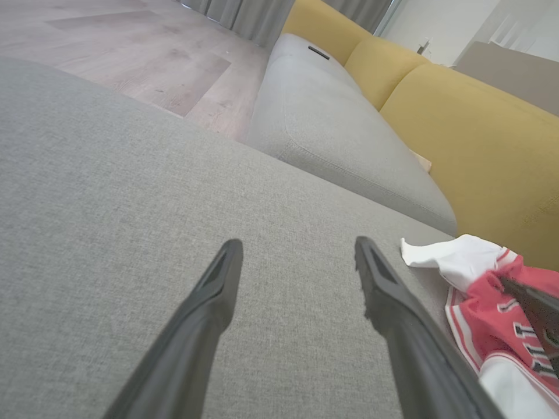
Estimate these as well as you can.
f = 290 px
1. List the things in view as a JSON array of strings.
["grey sofa", "yellow back cushions", "red and white garment", "gripper fingers", "light wood floor", "small dark flat object", "grey curtain"]
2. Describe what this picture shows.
A gripper with two dark fingers is held over a grey sofa with yellow back cushions, with a crumpled red and white garment on the right and a light wood floor in the background.
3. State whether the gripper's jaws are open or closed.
The gripper's jaws are open.
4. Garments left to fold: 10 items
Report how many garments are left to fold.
There are 10 items left to fold.
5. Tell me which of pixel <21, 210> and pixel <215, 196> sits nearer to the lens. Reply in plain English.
I'd say pixel <21, 210>.
